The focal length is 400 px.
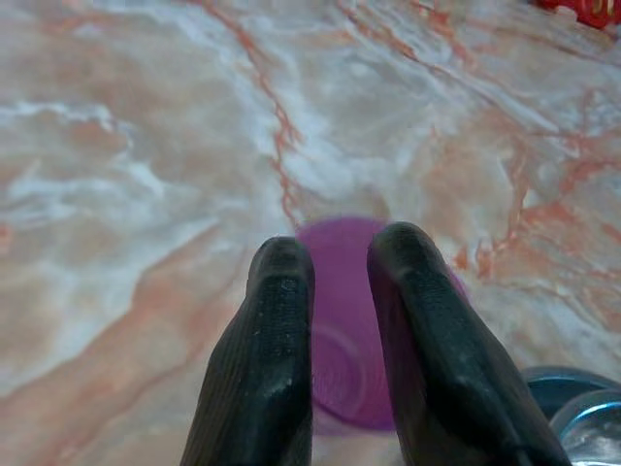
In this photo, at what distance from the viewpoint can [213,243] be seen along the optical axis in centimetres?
22.4

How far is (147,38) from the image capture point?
0.319 metres

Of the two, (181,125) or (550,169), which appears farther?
(550,169)

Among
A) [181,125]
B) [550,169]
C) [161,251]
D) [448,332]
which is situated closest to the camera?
[448,332]

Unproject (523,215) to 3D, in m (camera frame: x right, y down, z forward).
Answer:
(0.171, -0.014, 0.317)

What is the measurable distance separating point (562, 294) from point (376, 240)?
0.794 ft

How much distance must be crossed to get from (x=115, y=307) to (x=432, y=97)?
0.337 m

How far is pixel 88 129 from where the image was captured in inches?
9.73

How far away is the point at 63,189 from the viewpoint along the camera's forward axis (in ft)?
0.713

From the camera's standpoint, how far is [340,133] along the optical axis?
0.314 meters

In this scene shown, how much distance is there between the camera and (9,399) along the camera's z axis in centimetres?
15.7

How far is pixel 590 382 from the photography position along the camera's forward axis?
0.209 m

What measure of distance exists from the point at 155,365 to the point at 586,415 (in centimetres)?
19.2

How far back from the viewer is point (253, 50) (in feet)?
1.147

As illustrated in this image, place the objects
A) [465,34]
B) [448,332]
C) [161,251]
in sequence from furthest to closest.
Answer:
[465,34]
[161,251]
[448,332]

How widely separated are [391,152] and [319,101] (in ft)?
0.247

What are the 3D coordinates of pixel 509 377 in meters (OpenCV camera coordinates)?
(0.030, 0.022, 0.059)

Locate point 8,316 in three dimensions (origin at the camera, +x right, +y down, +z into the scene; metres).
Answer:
(-0.135, 0.037, 0.174)

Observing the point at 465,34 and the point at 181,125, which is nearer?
the point at 181,125

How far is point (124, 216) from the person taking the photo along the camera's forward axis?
218 millimetres

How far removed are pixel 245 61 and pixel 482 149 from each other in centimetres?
22.5

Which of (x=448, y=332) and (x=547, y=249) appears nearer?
(x=448, y=332)

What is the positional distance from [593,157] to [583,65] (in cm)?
25.0
